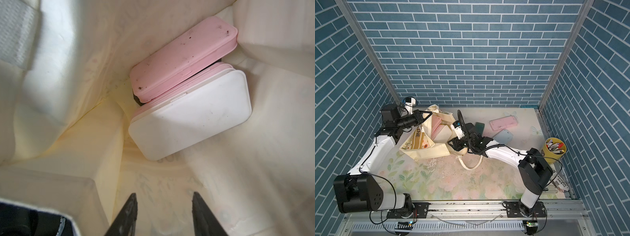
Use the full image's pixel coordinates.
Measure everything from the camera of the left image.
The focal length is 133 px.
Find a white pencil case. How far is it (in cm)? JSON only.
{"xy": [189, 118], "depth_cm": 21.9}
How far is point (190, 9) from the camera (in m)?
0.220
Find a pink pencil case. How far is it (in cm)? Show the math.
Location: (182, 61)
Edges: (133, 89), (233, 26)
Apparent size = √((233 − 133)² + (89 − 26)²) = 118 px
Actual size ≈ 19.3 cm
Depth = focal length × actual size / apparent size = 133 × 19.3 / 118 = 21.8 cm
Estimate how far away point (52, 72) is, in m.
0.105
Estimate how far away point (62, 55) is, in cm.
10.3
